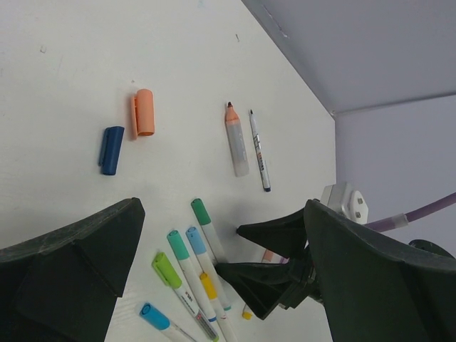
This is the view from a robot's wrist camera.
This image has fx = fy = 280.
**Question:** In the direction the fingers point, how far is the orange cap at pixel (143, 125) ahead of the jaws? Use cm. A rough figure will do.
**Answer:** 10 cm

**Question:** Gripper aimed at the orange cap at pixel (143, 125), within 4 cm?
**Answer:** no

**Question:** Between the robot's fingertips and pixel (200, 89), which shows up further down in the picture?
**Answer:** the robot's fingertips

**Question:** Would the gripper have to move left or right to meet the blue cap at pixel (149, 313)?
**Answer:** left

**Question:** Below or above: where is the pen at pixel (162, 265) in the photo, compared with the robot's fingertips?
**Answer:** below

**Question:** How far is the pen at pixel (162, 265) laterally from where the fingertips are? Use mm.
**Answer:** left by 61 mm

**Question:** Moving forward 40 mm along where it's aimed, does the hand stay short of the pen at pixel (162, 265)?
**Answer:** no

